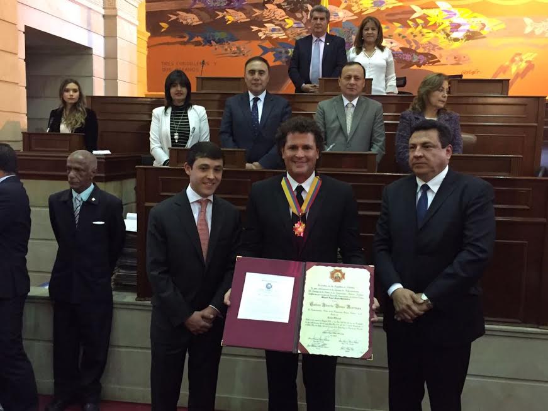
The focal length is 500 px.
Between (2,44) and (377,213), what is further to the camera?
(2,44)

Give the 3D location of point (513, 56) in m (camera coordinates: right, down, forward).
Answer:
(3.29, -2.04, 6.84)

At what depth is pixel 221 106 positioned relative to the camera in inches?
167

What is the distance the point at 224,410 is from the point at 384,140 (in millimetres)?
1667

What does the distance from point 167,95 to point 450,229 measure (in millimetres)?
2160

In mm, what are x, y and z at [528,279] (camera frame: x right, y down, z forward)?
(1170, 341, 2283)

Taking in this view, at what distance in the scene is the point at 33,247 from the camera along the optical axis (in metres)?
3.36

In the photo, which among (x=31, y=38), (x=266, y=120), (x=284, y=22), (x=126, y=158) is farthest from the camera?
(x=284, y=22)

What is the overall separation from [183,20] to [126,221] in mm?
5217

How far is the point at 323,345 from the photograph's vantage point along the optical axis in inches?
58.9

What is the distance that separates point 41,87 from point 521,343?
6.30 m

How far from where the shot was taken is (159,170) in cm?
259

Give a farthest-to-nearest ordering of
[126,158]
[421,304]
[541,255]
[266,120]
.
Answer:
[126,158]
[266,120]
[541,255]
[421,304]

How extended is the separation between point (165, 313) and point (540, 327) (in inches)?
66.2

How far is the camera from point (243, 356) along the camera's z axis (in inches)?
96.7

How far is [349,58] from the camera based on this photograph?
383 cm

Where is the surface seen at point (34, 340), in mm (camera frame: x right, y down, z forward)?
(-1240, 696, 2572)

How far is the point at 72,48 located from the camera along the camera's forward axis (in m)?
6.29

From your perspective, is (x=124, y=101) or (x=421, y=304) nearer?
(x=421, y=304)

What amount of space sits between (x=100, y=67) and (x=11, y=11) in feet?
7.21

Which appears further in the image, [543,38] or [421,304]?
[543,38]

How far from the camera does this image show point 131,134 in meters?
4.44

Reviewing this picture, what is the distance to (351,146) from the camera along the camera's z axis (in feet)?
9.04
